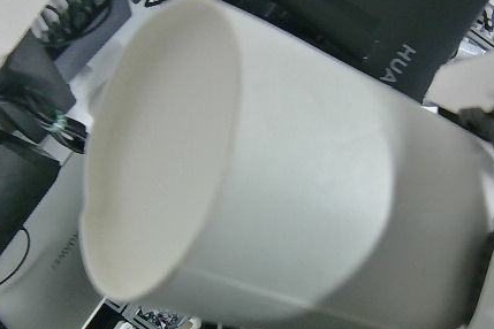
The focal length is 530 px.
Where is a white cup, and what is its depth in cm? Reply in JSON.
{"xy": [275, 193], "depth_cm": 8.9}
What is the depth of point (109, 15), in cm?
68.0
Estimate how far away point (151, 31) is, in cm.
10.1
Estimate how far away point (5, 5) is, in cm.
44.6
